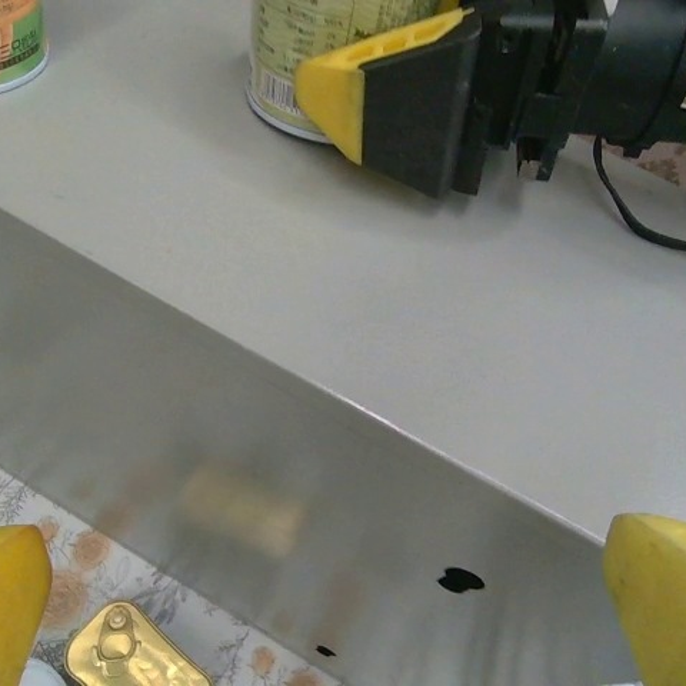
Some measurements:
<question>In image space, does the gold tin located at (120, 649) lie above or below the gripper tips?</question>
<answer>The gold tin located at (120, 649) appears below the gripper tips in the camera image.</answer>
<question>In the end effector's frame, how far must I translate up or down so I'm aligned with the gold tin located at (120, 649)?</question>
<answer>The gripper's vertical error to the gold tin located at (120, 649), expressed in its own frame, is 27.2 centimeters down.</answer>
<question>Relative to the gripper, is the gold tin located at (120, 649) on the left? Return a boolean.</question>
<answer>true</answer>
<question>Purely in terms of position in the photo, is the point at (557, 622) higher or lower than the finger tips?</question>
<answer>The point at (557, 622) is lower in the photo.</answer>
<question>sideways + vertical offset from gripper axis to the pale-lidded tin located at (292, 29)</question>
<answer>It's 1.1 centimeters left and 8.7 centimeters up in the gripper's frame.</answer>
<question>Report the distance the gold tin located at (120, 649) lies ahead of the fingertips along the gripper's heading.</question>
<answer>Around 17.2 centimeters forward.</answer>
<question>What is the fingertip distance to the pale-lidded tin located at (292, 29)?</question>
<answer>18.1 centimeters.</answer>
